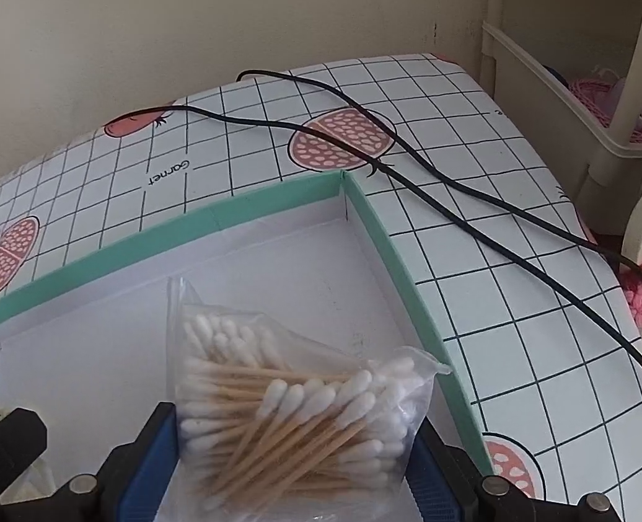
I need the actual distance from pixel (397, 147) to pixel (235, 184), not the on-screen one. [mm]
100
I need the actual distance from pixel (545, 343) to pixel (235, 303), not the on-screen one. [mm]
142
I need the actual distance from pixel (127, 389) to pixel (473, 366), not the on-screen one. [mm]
152
